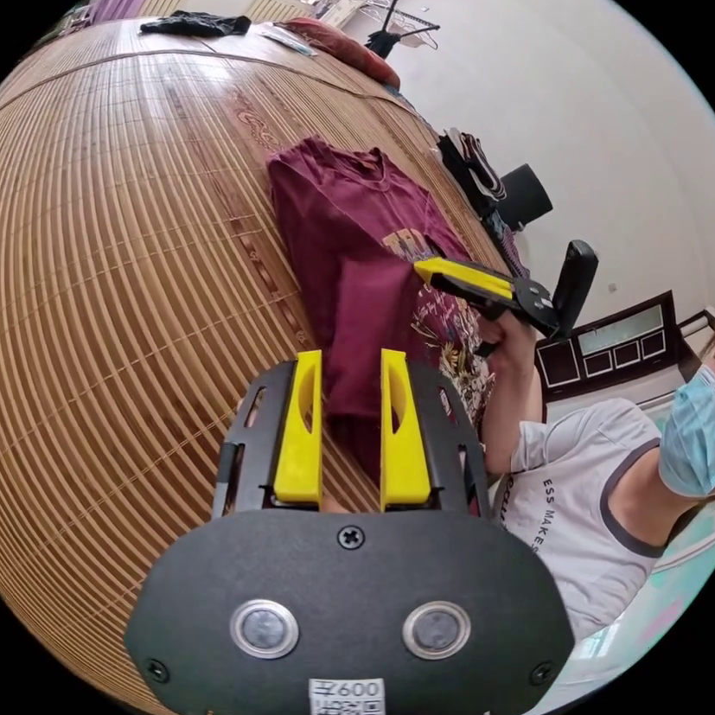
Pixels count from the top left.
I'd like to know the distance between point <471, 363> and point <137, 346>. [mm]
627

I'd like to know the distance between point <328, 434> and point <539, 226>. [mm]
4056

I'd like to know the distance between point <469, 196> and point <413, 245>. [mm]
842

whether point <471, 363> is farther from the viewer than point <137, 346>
yes

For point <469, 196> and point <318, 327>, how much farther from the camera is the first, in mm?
687

